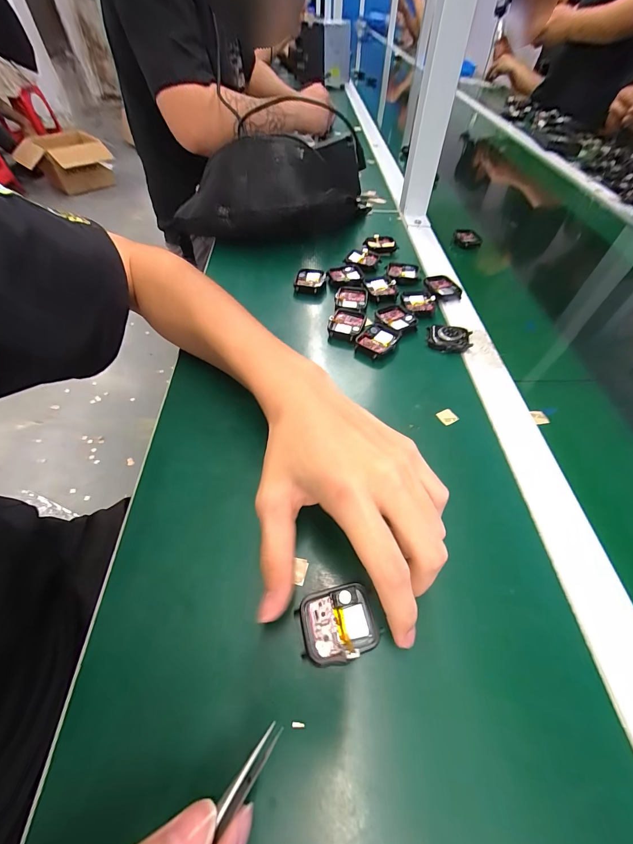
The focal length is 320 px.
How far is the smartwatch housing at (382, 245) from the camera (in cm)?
45.4
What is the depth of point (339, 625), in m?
0.185
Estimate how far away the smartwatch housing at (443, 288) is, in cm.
39.6
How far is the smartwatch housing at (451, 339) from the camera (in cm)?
34.5
